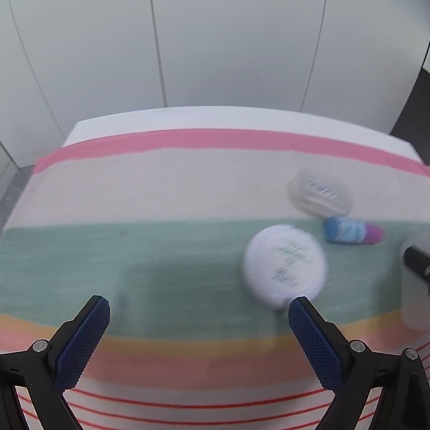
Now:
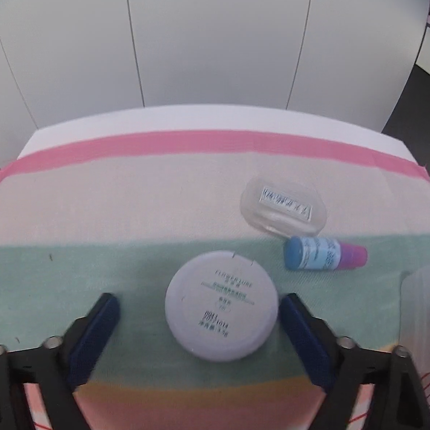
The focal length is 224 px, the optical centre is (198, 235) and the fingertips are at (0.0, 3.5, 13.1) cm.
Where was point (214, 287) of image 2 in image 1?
[280, 251]
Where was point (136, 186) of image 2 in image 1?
[201, 174]
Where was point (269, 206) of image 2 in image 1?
[312, 193]
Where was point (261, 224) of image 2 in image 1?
[306, 206]
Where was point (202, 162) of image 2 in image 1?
[254, 157]
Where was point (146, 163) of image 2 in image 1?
[206, 157]
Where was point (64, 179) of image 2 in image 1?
[127, 166]
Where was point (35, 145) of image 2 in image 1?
[82, 135]
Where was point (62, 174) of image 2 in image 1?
[123, 161]
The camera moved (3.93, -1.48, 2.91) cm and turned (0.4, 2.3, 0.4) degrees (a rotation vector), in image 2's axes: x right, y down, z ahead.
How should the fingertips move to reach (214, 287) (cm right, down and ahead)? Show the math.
In image 1: (280, 251)
Lens distortion: too large to triangulate
Depth ≈ 10.6 cm
Right of the camera = (x - centre x) * depth / focal length = (214 - 198) * 10.6 / 224 = 0.8 cm
Down from the camera = (y - centre y) * depth / focal length = (287 - 235) * 10.6 / 224 = 2.5 cm
From the fingertips = (right, down, depth) - fingertips = (0.8, 2.5, 10.6) - (0.0, 3.5, 13.1) = (0.8, -1.0, -2.5) cm
Would closing now pinch that exact spot? maybe
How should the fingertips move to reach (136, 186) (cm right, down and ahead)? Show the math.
In image 1: (201, 174)
Lens distortion: small
Corrected for the turn = (201, 174) rotated by (-0.4, -2.3, -0.4) degrees = (192, 176)
Shift in x = 192 - 136 = 56 px
Pixels from centre = 192 - 198 = -6 px
Depth = (focal length * move right - pixels from centre * move ahead) / shift = (224 * 3.93 - (-6) * 2.91) / 56 = (880.32 - (-17.46)) / 56 = 897.78 / 56 = 16.0 cm
Right of the camera ≈ -4.6 cm
Down from the camera ≈ -3.7 cm
From the fingertips = (right, down, depth) - fingertips = (-4.6, -3.7, 16.0) - (0.0, 3.5, 13.1) = (-4.6, -7.2, 2.9) cm
Would closing now pinch that exact spot? no
